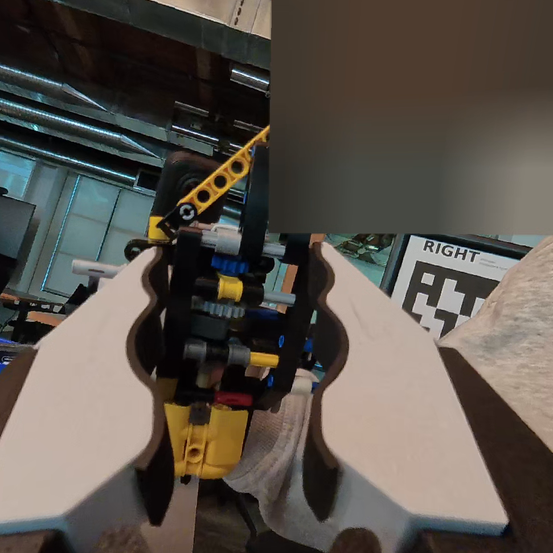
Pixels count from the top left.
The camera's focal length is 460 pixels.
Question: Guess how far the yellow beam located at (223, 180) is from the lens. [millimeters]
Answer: Approx. 168 mm

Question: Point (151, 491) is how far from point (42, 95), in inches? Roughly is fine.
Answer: Approx. 229 in

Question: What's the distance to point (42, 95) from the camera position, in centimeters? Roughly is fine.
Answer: Approx. 491 cm

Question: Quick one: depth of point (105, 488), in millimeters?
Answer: Approx. 63 mm

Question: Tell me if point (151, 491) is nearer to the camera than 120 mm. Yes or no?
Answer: Yes

